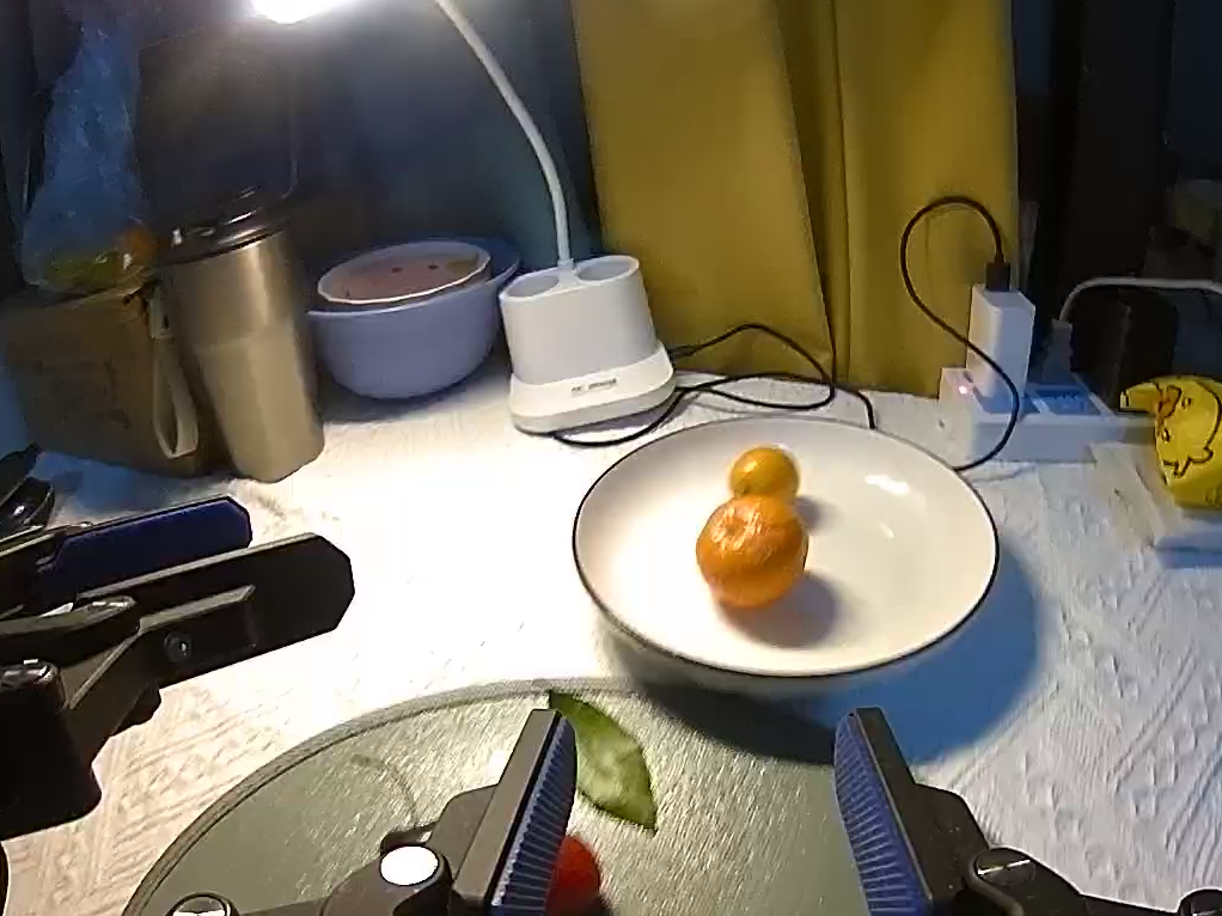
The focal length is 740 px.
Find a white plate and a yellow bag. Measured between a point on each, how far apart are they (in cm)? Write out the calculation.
White plate: pixel (904, 547), depth ≈ 32.0 cm
Yellow bag: pixel (1209, 466), depth ≈ 29.9 cm
Gap across the image ≈ 16.3 cm
Depth gap = 32.0 - 29.9 = 2.1 cm
Straight-line distance = √(gap across the image² + depth gap²) = √(16.3² + 2.1²) = 16.4 cm
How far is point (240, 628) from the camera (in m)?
0.105
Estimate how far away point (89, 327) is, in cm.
33.3
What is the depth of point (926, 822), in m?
0.087
